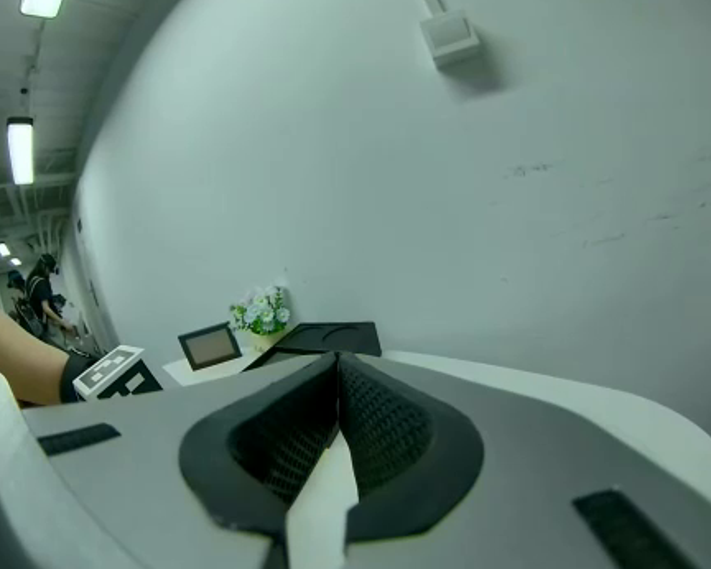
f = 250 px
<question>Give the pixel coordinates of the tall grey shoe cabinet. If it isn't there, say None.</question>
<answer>None</answer>
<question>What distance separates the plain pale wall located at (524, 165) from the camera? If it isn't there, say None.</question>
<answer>35.4 centimetres</answer>
